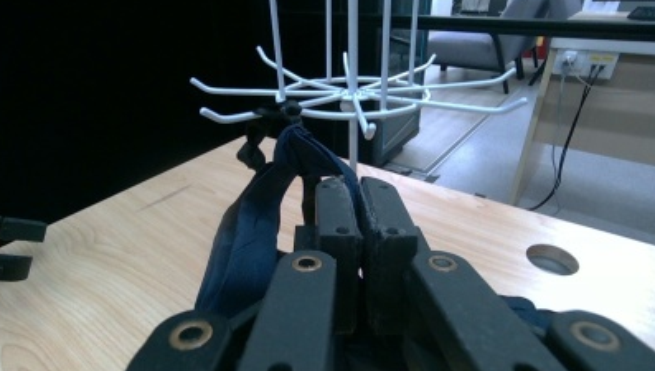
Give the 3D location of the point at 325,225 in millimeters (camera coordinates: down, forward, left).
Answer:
(9, 82, 0)

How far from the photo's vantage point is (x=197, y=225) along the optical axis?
0.459 meters

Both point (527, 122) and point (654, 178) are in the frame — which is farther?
point (527, 122)

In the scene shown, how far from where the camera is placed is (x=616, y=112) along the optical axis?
1209 mm

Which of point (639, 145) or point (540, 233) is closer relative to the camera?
point (540, 233)

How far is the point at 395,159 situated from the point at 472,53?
1493 mm

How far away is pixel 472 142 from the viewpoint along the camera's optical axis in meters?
2.188

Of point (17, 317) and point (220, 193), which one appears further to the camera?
point (220, 193)

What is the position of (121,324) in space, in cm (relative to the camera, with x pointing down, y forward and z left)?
(13.0, 33.0, 19.3)

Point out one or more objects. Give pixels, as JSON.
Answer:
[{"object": "dark strap", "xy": [251, 215]}]

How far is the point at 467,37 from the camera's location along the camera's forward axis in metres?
2.840

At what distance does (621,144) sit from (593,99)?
0.615 feet

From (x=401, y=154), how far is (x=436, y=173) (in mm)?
276

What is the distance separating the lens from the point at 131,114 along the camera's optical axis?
1.154 meters

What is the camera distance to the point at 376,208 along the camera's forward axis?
0.088 meters

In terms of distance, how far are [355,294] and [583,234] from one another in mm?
449

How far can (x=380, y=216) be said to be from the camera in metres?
0.085

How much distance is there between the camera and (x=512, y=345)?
5.1 centimetres
